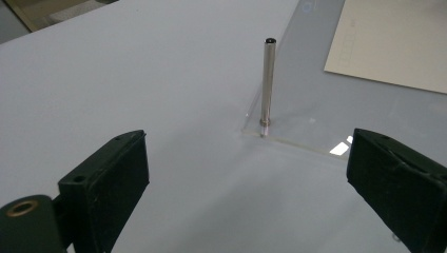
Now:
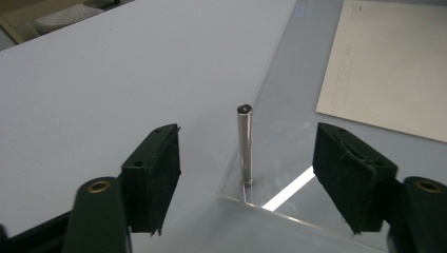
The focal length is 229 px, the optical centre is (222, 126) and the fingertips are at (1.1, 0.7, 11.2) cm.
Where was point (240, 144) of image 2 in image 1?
[263, 78]
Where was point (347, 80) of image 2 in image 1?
[351, 46]
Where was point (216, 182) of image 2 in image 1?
[239, 123]
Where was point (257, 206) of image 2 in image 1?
[275, 139]
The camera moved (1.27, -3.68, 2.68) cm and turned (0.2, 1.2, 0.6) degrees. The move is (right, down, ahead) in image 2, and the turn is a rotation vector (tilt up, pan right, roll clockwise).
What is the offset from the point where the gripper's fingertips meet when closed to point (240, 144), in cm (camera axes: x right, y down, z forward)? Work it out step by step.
Same point in image 1: (263, 78)
Lens distortion: small
Without the rotation = (263, 78) rotated by (-0.2, -1.2, -0.6) degrees = (258, 79)
Disparity in y = 79 - 144 = -65 px
Pixels from centre = 79 - 126 = -47 px
Depth = (focal length × move down - pixels from centre × move ahead) / disparity = (229 × (-3.68) - (-47) × 2.68) / (-65) = (-842.72 - (-125.96)) / (-65) = -716.76 / (-65) = 11.0 cm
Right of the camera = (x - centre x) × depth / focal length = (240 - 222) × 11.0 / 229 = 0.9 cm
Down from the camera = (y - centre y) × depth / focal length = (144 - 126) × 11.0 / 229 = 0.9 cm
Offset = (right, down, depth) - fingertips = (0.9, 0.9, 11.0) - (1.1, 0.7, 11.2) = (-0.2, 0.2, -0.2) cm
Between the fingers? yes
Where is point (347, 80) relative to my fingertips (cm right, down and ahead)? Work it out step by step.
Same point in image 1: (351, 46)
Lens distortion: small
Without the rotation = (351, 46) rotated by (-0.2, -1.2, -0.6) degrees = (344, 46)
Disparity in y = 46 - 80 = -34 px
Pixels from centre = 46 - 126 = -80 px
Depth = (focal length × move down - pixels from centre × move ahead) / disparity = (229 × (-3.68) - (-80) × 2.68) / (-34) = (-842.72 - (-214.4)) / (-34) = -628.32 / (-34) = 18.5 cm
Right of the camera = (x - centre x) × depth / focal length = (347 - 222) × 18.5 / 229 = 10.1 cm
Down from the camera = (y - centre y) × depth / focal length = (80 - 126) × 18.5 / 229 = -3.7 cm
Offset = (right, down, depth) - fingertips = (10.1, -3.7, 18.5) - (1.1, 0.7, 11.2) = (9.0, -4.4, 7.3) cm
Between the fingers? no
